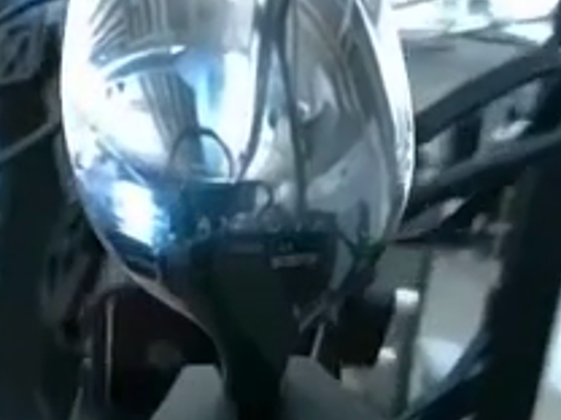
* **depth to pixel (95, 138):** 0.101 m
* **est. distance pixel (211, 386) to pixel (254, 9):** 0.044 m
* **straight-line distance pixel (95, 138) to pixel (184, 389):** 0.031 m
